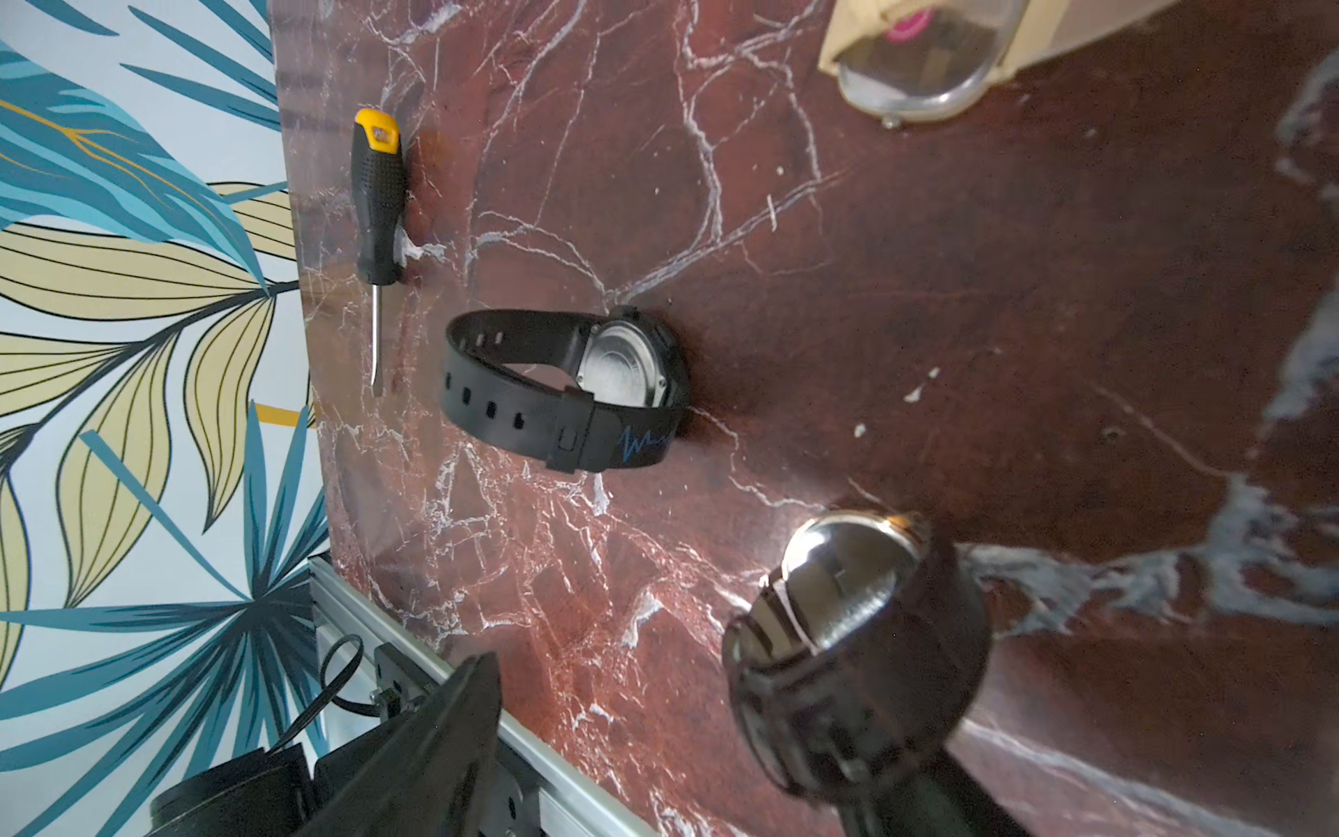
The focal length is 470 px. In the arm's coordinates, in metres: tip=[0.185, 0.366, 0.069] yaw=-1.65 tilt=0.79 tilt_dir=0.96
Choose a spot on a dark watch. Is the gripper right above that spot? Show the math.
Dark watch: at (597, 425)
Spot straight below the gripper: (792, 579)
Offset right in the image ≈ -0.034 m
Offset up in the image ≈ 0.044 m
Image right, in the arm's axes = (cos(yaw), sin(yaw)) = (cos(-1.65), sin(-1.65)) = (-0.079, -0.997)
Image up, in the arm's axes = (-sin(yaw), cos(yaw)) = (0.997, -0.079)
Move = offset right · image right + offset up · image up = -0.034 · (-0.079, -0.997) + 0.044 · (0.997, -0.079) = (0.047, 0.030) m
Target = tip + move = (0.185, 0.366) + (0.047, 0.030) = (0.232, 0.396) m
Distance to move = √(0.047² + 0.030²) = 0.056 m
Lined up (within 0.02 m)? 0.056 ≥ 0.02, so no
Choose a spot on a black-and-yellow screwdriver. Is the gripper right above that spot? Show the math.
Black-and-yellow screwdriver: at (379, 167)
Spot straight below the gripper: (792, 579)
Offset right in the image ≈ -0.230 m
Offset up in the image ≈ 0.157 m
Image right, in the arm's axes = (cos(yaw), sin(yaw)) = (cos(-1.65), sin(-1.65)) = (-0.079, -0.997)
Image up, in the arm's axes = (-sin(yaw), cos(yaw)) = (0.997, -0.079)
Move = offset right · image right + offset up · image up = -0.230 · (-0.079, -0.997) + 0.157 · (0.997, -0.079) = (0.175, 0.217) m
Target = tip + move = (0.185, 0.366) + (0.175, 0.217) = (0.360, 0.583) m
Distance to move = √(0.175² + 0.217²) = 0.279 m
Lined up (within 0.02 m)? 0.279 ≥ 0.02, so no
